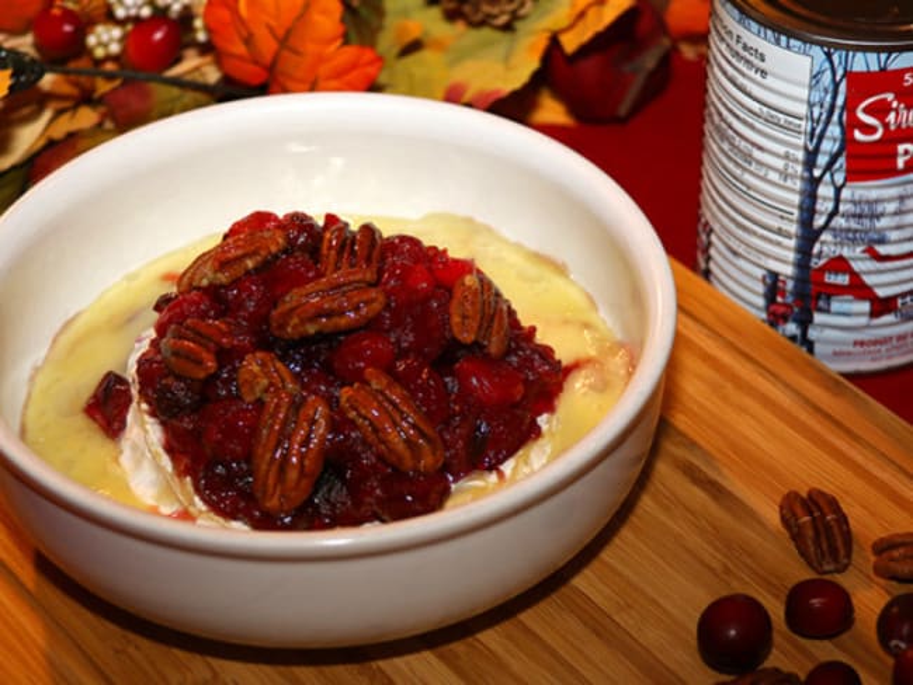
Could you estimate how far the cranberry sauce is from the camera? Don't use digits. fifty-two centimetres
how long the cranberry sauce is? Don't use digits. ten centimetres
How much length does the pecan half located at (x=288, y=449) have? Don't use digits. three centimetres
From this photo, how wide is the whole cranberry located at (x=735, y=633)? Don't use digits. two centimetres
